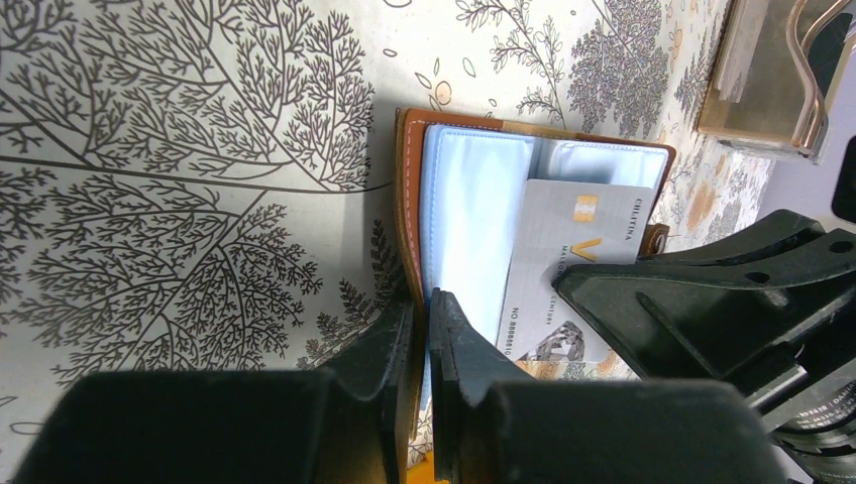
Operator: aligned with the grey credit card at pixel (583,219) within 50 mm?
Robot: no
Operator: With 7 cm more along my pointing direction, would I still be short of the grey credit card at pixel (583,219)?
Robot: no
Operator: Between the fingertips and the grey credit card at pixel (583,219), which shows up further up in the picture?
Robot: the grey credit card at pixel (583,219)
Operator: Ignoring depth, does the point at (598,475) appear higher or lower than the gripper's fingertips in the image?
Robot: lower
